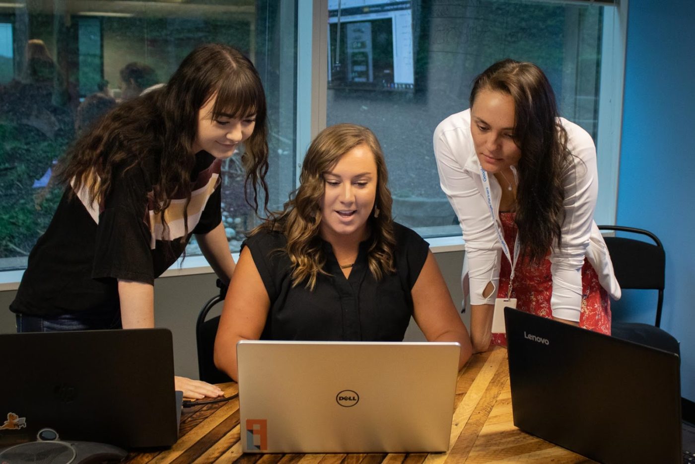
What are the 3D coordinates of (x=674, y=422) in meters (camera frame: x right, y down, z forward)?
(0.55, 0.32, 1.19)

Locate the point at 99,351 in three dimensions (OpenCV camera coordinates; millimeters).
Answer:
(-446, 215, 1267)

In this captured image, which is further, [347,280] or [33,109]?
[33,109]

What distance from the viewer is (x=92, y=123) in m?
1.74

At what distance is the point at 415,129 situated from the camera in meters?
3.94

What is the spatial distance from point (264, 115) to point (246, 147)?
0.12 m

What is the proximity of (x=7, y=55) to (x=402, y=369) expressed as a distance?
7.68 ft

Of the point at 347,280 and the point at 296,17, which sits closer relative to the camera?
the point at 347,280

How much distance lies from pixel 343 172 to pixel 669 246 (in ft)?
8.13

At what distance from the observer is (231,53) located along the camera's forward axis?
5.35 feet

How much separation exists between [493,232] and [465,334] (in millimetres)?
304

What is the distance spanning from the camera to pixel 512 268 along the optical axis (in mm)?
2016

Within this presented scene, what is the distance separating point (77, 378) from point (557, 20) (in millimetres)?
3666

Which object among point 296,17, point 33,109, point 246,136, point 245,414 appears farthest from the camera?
point 296,17

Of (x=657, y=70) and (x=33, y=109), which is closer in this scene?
(x=33, y=109)

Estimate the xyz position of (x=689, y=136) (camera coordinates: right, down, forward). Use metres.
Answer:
(1.71, -0.48, 3.52)

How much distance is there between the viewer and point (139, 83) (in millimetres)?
3135

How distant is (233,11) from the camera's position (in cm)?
328

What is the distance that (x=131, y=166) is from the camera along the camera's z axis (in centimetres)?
156

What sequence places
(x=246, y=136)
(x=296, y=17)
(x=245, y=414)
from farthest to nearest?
1. (x=296, y=17)
2. (x=246, y=136)
3. (x=245, y=414)

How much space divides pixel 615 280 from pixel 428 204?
76.8 inches

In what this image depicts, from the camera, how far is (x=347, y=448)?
1.38 meters

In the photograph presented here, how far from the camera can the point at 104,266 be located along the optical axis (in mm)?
1563
